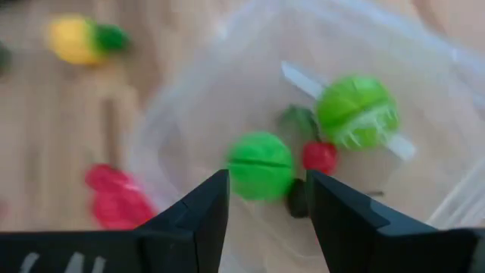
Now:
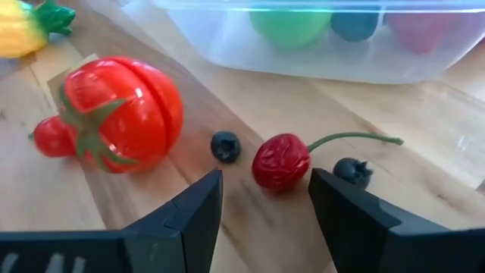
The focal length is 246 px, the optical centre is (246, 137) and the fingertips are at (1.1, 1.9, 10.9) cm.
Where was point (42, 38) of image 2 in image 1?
[101, 55]
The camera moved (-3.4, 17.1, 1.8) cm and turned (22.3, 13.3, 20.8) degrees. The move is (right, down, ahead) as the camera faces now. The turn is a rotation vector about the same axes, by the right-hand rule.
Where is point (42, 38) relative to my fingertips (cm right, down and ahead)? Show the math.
In image 1: (101, 55)
Lens distortion: small
With the camera's turn undone = (101, 55) rotated by (-22.3, -13.3, -20.8) degrees = (7, 224)
Parallax in y = 224 - 38 = 186 px
Pixels from centre = 224 - 137 = 87 px
Depth = (focal length * move down - pixels from centre * move ahead) / parallax = (246 * 17.1 - 87 * 1.8) / 186 = (4206.6 - 156.6) / 186 = 4050 / 186 = 21.8 cm
Right of the camera ≈ -18.4 cm
Down from the camera ≈ -8.9 cm
From the fingertips = (right, down, depth) - fingertips = (-18.4, -8.9, 21.8) - (1.1, 1.9, 10.9) = (-19.5, -10.8, 10.9) cm
Between the fingers? no
